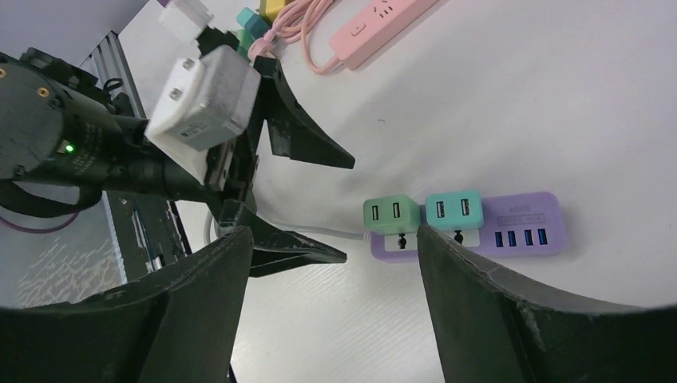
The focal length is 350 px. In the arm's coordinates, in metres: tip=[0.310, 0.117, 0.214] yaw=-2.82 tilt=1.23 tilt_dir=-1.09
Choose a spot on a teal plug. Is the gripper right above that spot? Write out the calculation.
Teal plug: pixel (391, 211)
Going straight down, the gripper lands at: (425, 270)
Offset right in the image: about -0.009 m
Offset up in the image: about 0.041 m
Image right, in the arm's axes = (cos(yaw), sin(yaw)) = (cos(-2.82), sin(-2.82)) = (-0.949, -0.316)
Image up, in the arm's axes = (-sin(yaw), cos(yaw)) = (0.316, -0.949)
Move = offset right * image right + offset up * image up = -0.009 * (-0.949, -0.316) + 0.041 * (0.316, -0.949) = (0.021, -0.036) m
Goal = tip + move = (0.310, 0.117) + (0.021, -0.036) = (0.331, 0.081) m
Length of the move = sqrt(0.021^2 + (-0.036)^2) = 0.042 m
Lined up (within 0.02 m)? 0.042 >= 0.02, so no
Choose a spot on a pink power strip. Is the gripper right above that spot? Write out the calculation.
Pink power strip: pixel (382, 20)
Going straight down, the gripper lands at: (425, 270)
Offset right in the image: about -0.022 m
Offset up in the image: about 0.279 m
Image right, in the arm's axes = (cos(yaw), sin(yaw)) = (cos(-2.82), sin(-2.82)) = (-0.949, -0.316)
Image up, in the arm's axes = (-sin(yaw), cos(yaw)) = (0.316, -0.949)
Move = offset right * image right + offset up * image up = -0.022 * (-0.949, -0.316) + 0.279 * (0.316, -0.949) = (0.109, -0.258) m
Goal = tip + move = (0.310, 0.117) + (0.109, -0.258) = (0.419, -0.141) m
Length of the move = sqrt(0.109^2 + (-0.258)^2) = 0.280 m
Lined up (within 0.02 m)? 0.280 >= 0.02, so no
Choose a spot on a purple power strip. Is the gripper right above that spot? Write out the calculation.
Purple power strip: pixel (520, 231)
Going straight down, the gripper lands at: (425, 270)
Offset right in the image: about 0.084 m
Offset up in the image: about 0.024 m
Image right, in the arm's axes = (cos(yaw), sin(yaw)) = (cos(-2.82), sin(-2.82)) = (-0.949, -0.316)
Image up, in the arm's axes = (-sin(yaw), cos(yaw)) = (0.316, -0.949)
Move = offset right * image right + offset up * image up = 0.084 * (-0.949, -0.316) + 0.024 * (0.316, -0.949) = (-0.072, -0.049) m
Goal = tip + move = (0.310, 0.117) + (-0.072, -0.049) = (0.238, 0.068) m
Length of the move = sqrt((-0.072)^2 + (-0.049)^2) = 0.087 m
Lined up (within 0.02 m)? 0.087 >= 0.02, so no
